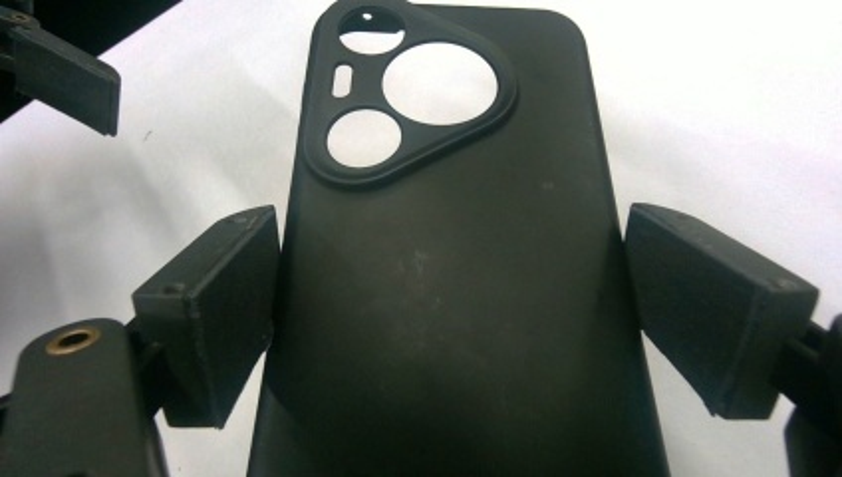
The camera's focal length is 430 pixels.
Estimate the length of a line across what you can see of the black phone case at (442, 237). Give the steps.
Actual span: about 6.8 cm
Edge pixels: (284, 237), (620, 237)
Apparent span = 620 - 284 = 336 px
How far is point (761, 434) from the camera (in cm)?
11.5
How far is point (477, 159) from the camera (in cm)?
9.3
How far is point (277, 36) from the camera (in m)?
0.298
